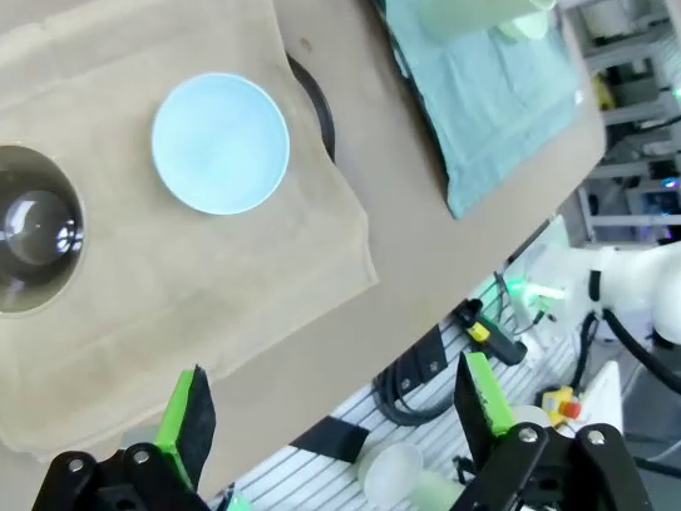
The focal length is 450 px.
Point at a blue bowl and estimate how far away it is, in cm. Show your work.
Position in the image: (220, 145)
Edges: (220, 73), (220, 215)
Apparent span = 215 - 73 = 142 px
True span ≈ 11.5 cm
Distance from the camera = focal length · true span / apparent span = 450 · 11.5 / 142 = 36.4 cm
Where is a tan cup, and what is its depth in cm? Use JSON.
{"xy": [8, 227], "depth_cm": 30.0}
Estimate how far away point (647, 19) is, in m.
3.293
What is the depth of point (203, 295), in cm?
39.0
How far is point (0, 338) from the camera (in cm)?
31.1
